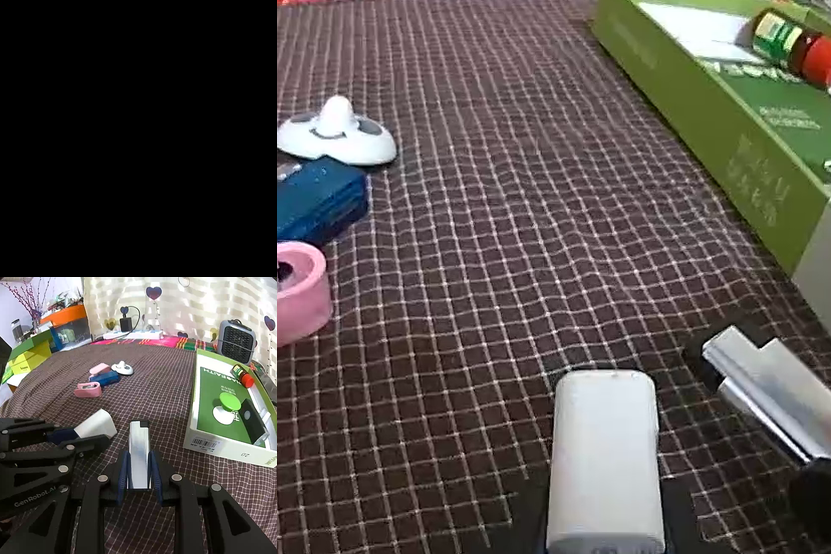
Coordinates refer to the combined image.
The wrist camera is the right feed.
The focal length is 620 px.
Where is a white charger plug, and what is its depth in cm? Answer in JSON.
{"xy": [605, 471], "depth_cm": 10.2}
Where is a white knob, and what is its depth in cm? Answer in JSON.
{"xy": [336, 136], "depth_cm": 18.3}
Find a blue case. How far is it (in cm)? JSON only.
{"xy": [289, 225], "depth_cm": 15.7}
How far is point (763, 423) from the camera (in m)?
0.134
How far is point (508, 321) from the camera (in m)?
0.166
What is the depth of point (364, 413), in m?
0.140
